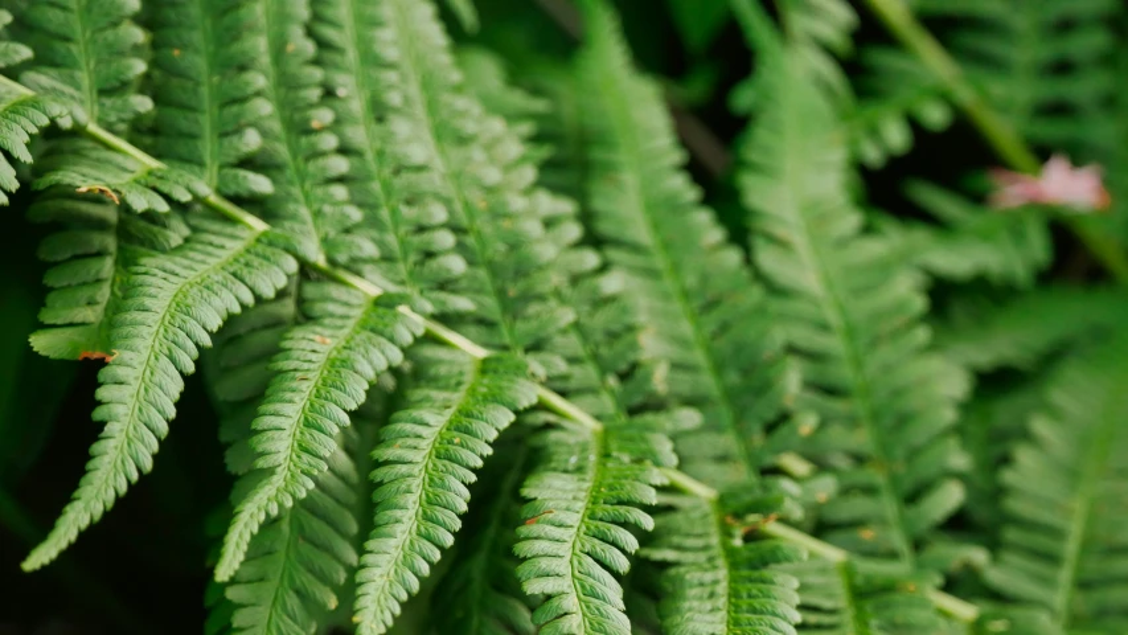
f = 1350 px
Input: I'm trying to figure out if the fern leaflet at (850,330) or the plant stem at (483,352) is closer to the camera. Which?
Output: The plant stem
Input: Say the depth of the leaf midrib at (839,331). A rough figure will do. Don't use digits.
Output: Twenty-four centimetres
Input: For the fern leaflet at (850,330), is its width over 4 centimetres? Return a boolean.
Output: False
